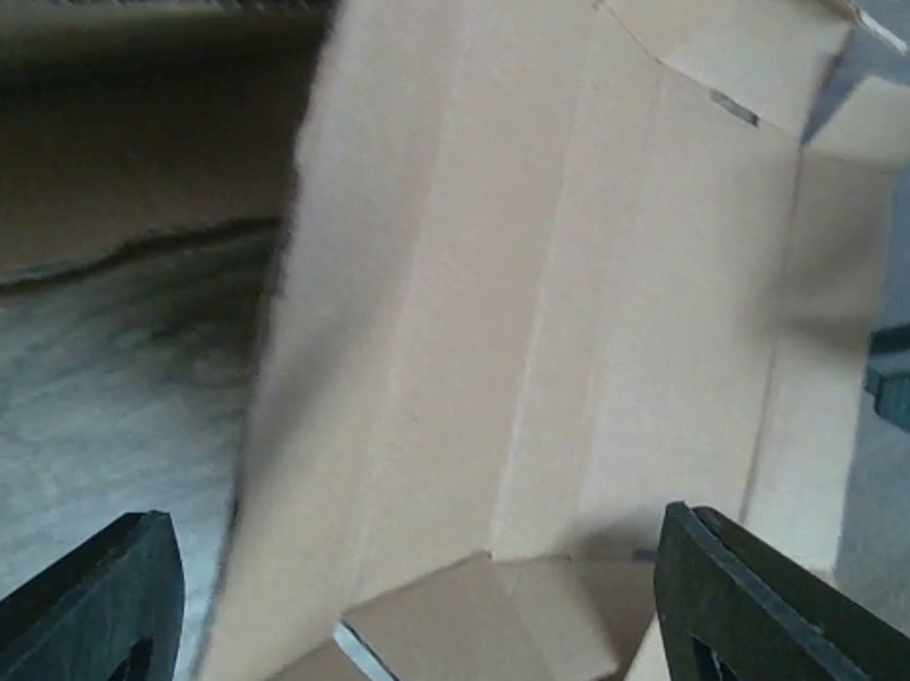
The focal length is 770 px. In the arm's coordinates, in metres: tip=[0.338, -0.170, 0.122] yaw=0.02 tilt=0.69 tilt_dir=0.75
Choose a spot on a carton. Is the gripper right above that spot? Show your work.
Carton: at (578, 292)
Spot straight below the gripper: (181, 417)
Offset right in the picture ≈ 0.132 m
Offset up in the picture ≈ 0.028 m
Picture right, in the arm's axes = (cos(yaw), sin(yaw)) = (cos(0.02), sin(0.02)) = (1.000, 0.020)
Picture up, in the arm's axes = (-sin(yaw), cos(yaw)) = (-0.020, 1.000)
Move = offset right · picture right + offset up · picture up = 0.132 · (1.000, 0.020) + 0.028 · (-0.020, 1.000) = (0.131, 0.031) m
Goal = tip + move = (0.338, -0.170) + (0.131, 0.031) = (0.469, -0.139) m
Length of the move = √(0.131² + 0.031²) = 0.135 m
Lined up (within 0.02 m)? 0.135 ≥ 0.02, so no
